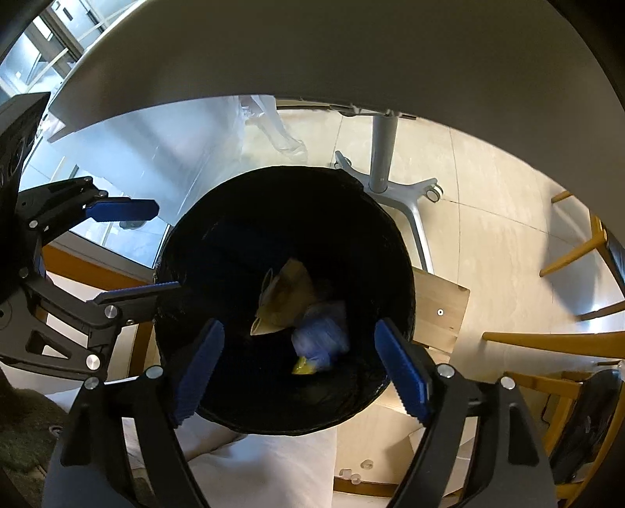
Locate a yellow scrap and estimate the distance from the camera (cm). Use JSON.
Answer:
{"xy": [303, 366], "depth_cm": 26.1}

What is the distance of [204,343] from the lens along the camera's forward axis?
9.2cm

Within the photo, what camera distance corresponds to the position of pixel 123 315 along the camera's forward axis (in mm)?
95

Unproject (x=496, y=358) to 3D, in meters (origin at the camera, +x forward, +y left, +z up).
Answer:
(0.655, -0.761, -0.368)

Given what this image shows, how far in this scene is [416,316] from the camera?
358 millimetres

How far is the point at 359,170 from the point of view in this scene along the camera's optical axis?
962mm

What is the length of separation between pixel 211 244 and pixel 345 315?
0.570 ft

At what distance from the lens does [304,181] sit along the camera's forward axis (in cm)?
21.1

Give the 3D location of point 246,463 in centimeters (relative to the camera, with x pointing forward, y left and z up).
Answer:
(19.1, 6.0, -21.7)

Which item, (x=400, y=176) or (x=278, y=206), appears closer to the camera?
(x=278, y=206)

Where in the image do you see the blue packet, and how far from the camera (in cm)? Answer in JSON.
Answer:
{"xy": [322, 336], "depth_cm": 26.9}

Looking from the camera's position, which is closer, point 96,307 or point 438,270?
point 96,307

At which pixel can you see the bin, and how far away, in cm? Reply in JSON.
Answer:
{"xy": [188, 242], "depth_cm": 22.6}

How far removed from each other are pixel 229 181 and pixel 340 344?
21.1cm

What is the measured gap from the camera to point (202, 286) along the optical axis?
25.1 centimetres

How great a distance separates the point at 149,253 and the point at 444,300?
1.175 metres

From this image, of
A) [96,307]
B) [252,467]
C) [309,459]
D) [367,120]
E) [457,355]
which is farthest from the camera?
[367,120]

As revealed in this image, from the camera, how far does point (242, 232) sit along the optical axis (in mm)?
262

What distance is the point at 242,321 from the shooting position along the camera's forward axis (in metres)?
0.292

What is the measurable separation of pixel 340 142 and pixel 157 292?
44.00 inches
